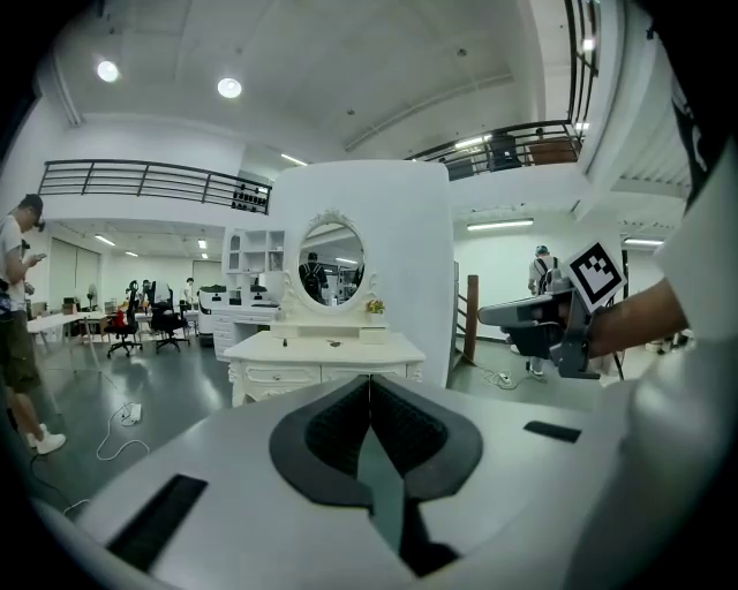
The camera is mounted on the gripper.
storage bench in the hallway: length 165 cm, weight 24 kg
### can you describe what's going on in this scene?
a gripper with dark jaws is pointed at a white dressing table in a big, bright indoor space. a few people are standing around, and there are desks and office chairs off to the left. an upper level with dark railings runs above.

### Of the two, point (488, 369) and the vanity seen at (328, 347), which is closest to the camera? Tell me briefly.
Pretty sure it's the vanity seen at (328, 347).

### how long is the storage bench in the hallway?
the storage bench is 165 cm long.

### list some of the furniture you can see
dressing table, office chairs, desks, shelves

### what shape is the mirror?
oval

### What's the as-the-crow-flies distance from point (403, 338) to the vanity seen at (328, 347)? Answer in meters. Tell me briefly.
About 0.48 m, straight-line.

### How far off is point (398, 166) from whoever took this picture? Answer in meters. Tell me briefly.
Roughly 1.34 m from the viewpoint.

